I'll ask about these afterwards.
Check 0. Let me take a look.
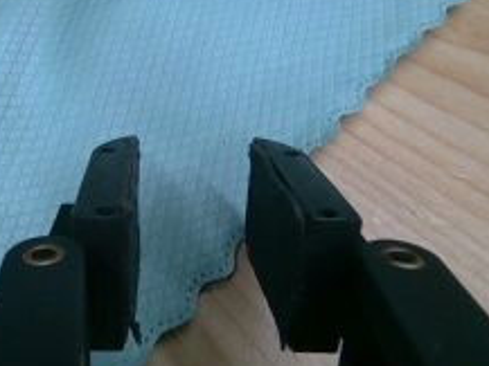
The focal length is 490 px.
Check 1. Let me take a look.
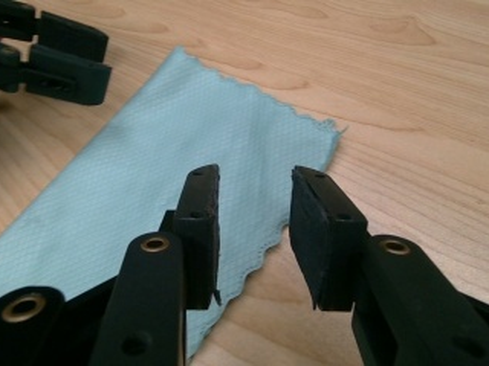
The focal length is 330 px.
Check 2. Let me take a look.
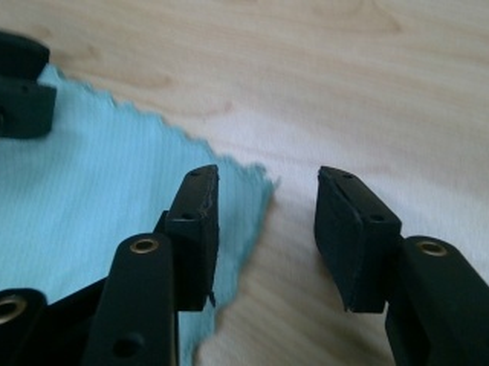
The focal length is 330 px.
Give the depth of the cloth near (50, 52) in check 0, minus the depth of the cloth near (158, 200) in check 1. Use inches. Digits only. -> -1.8
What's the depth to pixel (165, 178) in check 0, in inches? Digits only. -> 4.0
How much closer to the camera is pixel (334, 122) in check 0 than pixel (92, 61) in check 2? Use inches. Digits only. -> 1.2
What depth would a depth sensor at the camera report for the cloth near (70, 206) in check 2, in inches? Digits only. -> 5.3
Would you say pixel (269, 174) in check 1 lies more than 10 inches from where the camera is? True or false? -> False.
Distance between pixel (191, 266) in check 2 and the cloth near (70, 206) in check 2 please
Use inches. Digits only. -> 3.3
